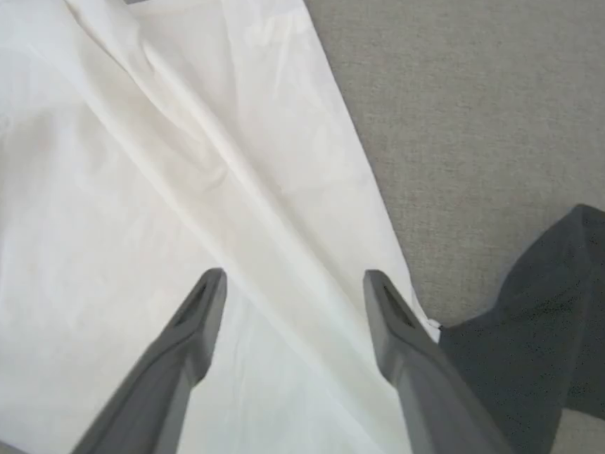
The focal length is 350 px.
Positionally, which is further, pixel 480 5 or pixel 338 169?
pixel 480 5

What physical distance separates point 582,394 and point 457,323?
0.08 m

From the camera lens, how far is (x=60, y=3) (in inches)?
9.41

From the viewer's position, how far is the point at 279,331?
0.19m

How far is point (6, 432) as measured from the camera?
7.44 inches

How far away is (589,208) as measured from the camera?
0.681 feet

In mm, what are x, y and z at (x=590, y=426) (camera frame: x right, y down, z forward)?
(158, 109, 184)

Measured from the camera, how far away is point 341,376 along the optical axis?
0.19m

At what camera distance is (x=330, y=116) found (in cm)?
22.4

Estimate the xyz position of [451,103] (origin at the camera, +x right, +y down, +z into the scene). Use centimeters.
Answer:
(10.0, -8.4, 23.6)

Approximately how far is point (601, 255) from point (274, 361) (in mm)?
197

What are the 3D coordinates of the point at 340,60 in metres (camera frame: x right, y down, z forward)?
(0.027, -0.118, 0.247)

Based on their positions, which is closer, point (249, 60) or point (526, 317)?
point (526, 317)

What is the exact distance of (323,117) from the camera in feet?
0.73

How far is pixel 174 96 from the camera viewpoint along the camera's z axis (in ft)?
0.72

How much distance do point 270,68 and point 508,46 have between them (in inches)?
6.88

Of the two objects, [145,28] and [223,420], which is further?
[145,28]

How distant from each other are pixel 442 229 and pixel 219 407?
164mm

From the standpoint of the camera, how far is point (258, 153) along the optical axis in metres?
0.21

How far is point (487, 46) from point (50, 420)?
1.232ft

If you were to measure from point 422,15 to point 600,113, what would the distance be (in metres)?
0.14
